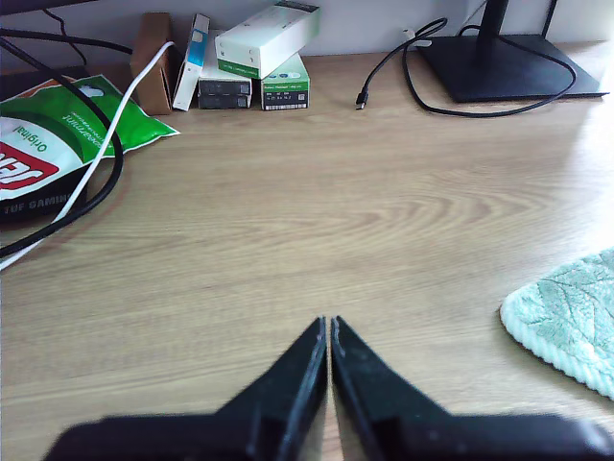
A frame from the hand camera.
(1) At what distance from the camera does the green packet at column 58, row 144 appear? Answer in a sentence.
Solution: The z-distance from the camera to the green packet at column 58, row 144 is 38.1 centimetres.
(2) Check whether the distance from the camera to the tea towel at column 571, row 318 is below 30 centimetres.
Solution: yes
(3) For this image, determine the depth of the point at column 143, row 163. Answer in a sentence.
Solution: The depth of the point at column 143, row 163 is 38.8 centimetres.
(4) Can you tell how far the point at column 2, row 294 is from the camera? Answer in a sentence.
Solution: The point at column 2, row 294 sits 28.4 centimetres from the camera.
